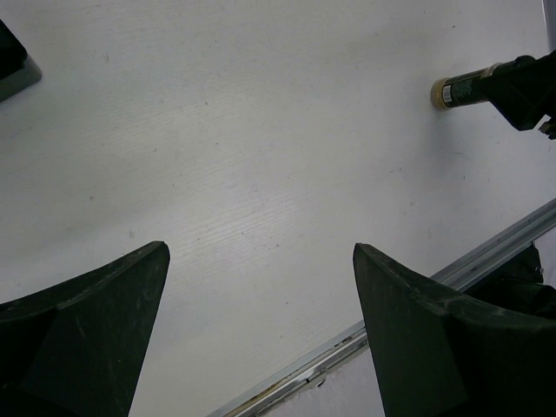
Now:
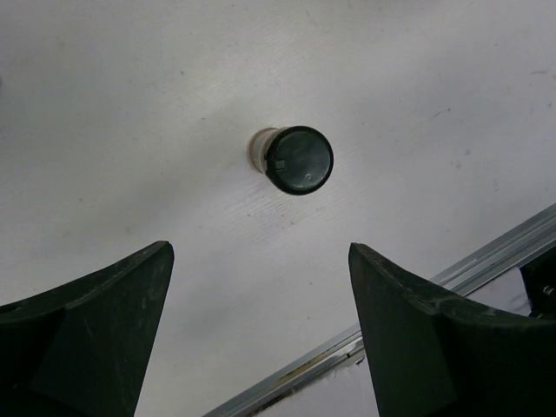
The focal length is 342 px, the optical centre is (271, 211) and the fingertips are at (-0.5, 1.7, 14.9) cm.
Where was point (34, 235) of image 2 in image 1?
[37, 227]
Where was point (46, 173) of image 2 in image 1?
[64, 168]
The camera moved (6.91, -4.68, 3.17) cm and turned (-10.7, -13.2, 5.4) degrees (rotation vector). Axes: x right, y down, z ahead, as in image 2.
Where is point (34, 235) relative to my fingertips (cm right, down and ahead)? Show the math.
In image 1: (37, 227)
Lens distortion: small
Corrected for the turn = (37, 227) rotated by (10.7, 13.2, -5.4) degrees = (137, 181)
Disparity in x = 137 - 34 = 103 px
Pixels from centre = 137 - 271 = -134 px
Depth = (focal length · move right - pixels from centre · move ahead) / disparity = (342 · 6.91 - (-134) · 3.17) / 103 = (2363.22 - (-424.78)) / 103 = 2788 / 103 = 27.1 cm
Right of the camera ≈ -19.1 cm
Down from the camera ≈ 1.9 cm
Offset = (right, down, depth) - fingertips = (-19.1, 1.9, 27.1) - (-0.5, 1.7, 14.9) = (-18.6, 0.2, 12.2) cm
Between the fingers? no
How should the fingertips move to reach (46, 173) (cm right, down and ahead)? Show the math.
In image 1: (64, 168)
Lens distortion: small
Corrected for the turn = (64, 168) rotated by (10.7, 13.2, -5.4) degrees = (149, 124)
Disparity in x = 149 - 46 = 103 px
Pixels from centre = 149 - 271 = -122 px
Depth = (focal length · move right - pixels from centre · move ahead) / disparity = (342 · 6.91 - (-122) · 3.17) / 103 = (2363.22 - (-386.74)) / 103 = 2749.96 / 103 = 26.7 cm
Right of the camera ≈ -17.8 cm
Down from the camera ≈ -3.0 cm
Offset = (right, down, depth) - fingertips = (-17.8, -3.0, 26.7) - (-0.5, 1.7, 14.9) = (-17.3, -4.7, 11.8) cm
Between the fingers? no
